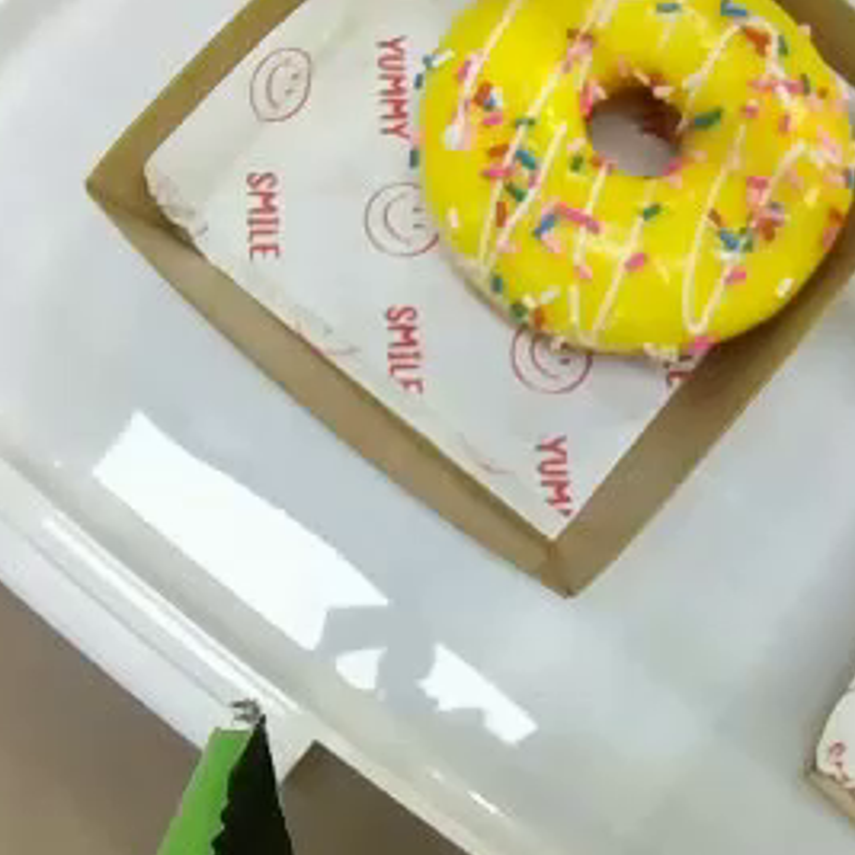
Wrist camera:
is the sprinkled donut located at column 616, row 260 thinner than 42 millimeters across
no
